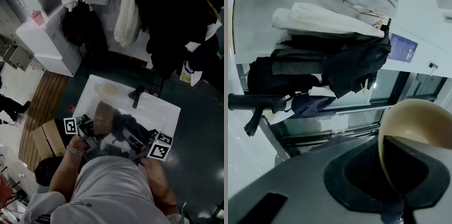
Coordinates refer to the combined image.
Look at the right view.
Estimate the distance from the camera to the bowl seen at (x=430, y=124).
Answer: Roughly 0.104 meters.
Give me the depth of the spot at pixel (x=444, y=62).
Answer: Depth: 1.087 meters.
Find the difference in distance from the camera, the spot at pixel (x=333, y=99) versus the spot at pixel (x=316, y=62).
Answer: Something like 0.319 meters.
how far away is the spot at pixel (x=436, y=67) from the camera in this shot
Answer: I'd say 1.092 meters.
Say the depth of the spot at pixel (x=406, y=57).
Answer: Roughly 0.981 meters from the viewpoint.
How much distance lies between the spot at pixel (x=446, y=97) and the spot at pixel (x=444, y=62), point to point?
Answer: Looks like 1.893 meters.
